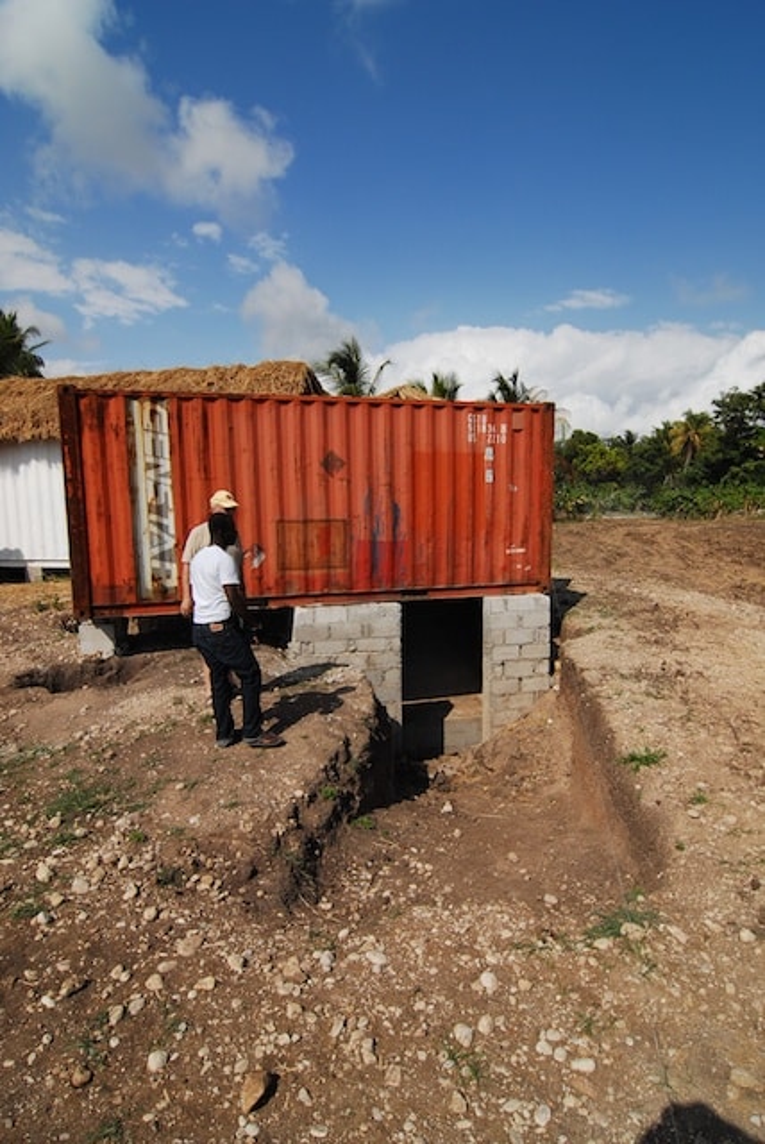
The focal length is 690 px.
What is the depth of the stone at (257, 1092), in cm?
277.7
